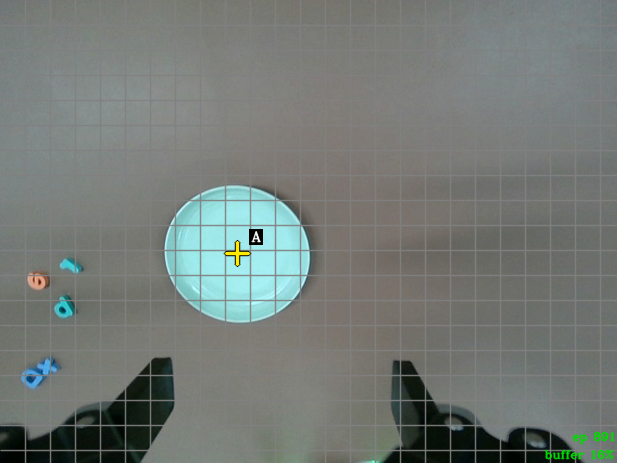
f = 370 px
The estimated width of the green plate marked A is 20.0 cm.
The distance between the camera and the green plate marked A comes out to 53.5 cm.
